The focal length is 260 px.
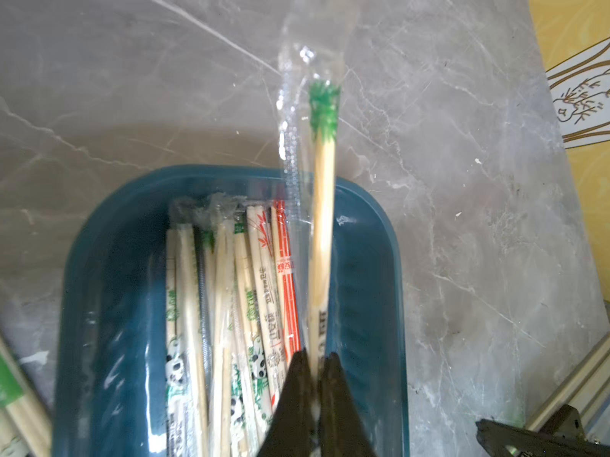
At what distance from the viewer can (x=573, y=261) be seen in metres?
0.333

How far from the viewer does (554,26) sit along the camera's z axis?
0.359 metres

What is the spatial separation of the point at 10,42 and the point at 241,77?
0.131 m

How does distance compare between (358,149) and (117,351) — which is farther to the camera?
(358,149)

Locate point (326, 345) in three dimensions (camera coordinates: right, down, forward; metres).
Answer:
(0.017, 0.084, 0.199)

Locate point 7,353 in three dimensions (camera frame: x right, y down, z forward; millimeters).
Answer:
(-157, 62, 140)

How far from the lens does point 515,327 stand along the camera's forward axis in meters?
0.284

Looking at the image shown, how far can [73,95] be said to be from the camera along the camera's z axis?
0.516 feet

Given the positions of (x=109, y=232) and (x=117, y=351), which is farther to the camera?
(x=117, y=351)

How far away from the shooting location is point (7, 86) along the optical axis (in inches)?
5.78

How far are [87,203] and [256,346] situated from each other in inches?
5.21

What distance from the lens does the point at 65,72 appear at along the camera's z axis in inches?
6.15

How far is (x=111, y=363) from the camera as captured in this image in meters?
0.132

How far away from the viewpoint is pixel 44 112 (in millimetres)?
152

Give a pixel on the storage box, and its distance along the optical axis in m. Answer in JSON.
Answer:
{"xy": [113, 237], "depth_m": 0.117}

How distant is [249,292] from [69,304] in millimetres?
87

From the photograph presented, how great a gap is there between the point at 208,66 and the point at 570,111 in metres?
0.511

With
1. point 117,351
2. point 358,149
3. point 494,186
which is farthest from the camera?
point 494,186
